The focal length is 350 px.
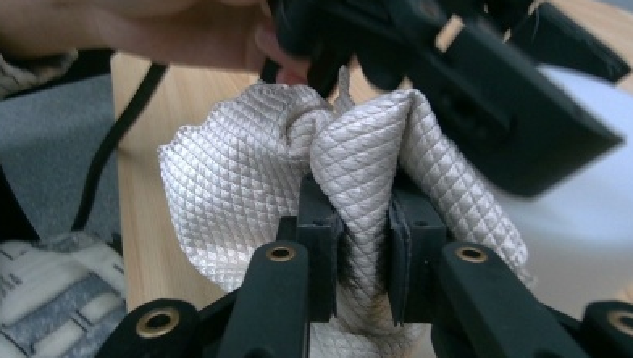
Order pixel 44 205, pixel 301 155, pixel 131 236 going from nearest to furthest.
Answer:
1. pixel 301 155
2. pixel 131 236
3. pixel 44 205

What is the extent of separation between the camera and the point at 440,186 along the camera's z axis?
0.081 metres

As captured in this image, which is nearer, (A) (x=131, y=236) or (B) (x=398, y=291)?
(B) (x=398, y=291)

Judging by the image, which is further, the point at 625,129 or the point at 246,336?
the point at 625,129

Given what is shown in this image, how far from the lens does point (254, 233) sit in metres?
0.106

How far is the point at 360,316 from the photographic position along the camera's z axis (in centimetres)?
8.8

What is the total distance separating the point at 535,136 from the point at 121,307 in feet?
0.866

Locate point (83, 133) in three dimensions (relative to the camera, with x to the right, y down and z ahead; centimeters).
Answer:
(-86.0, -17.0, 130.2)

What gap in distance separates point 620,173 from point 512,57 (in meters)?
0.054

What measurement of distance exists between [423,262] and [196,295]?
0.164m

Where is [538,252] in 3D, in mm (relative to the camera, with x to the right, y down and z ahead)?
(49, 16, 76)

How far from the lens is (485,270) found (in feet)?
0.206

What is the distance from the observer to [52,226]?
1.020 meters

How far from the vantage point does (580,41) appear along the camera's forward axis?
0.408 ft

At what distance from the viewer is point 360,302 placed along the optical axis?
0.086 meters

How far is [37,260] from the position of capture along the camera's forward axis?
10.08 inches

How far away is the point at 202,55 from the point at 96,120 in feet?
4.711

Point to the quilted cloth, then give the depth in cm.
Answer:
(249, 183), 9.8 cm
